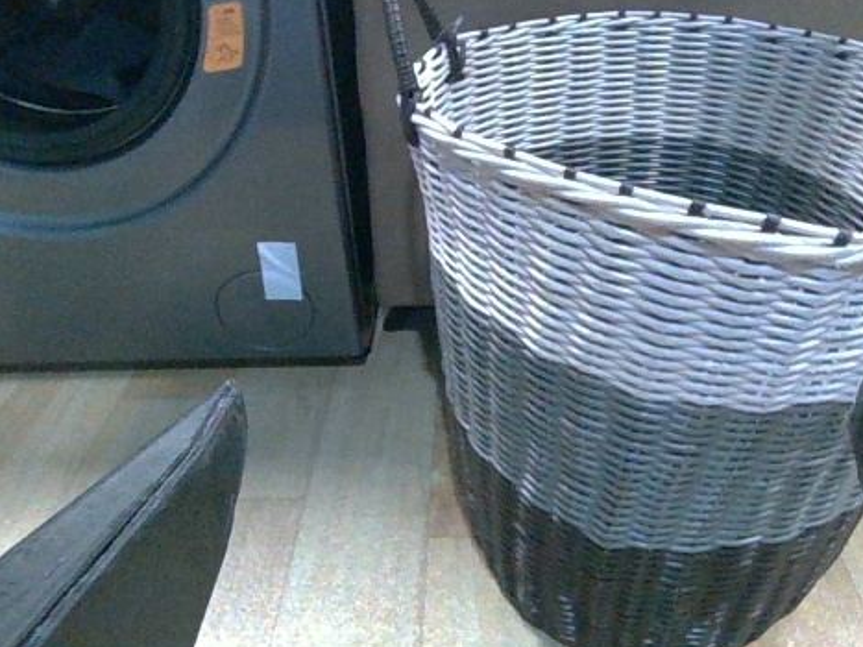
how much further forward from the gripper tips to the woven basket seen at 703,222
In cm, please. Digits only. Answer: 22.1
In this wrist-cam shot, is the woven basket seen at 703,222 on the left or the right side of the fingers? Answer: right
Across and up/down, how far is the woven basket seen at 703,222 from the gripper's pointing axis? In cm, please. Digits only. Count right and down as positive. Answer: [9.8, 9.4]
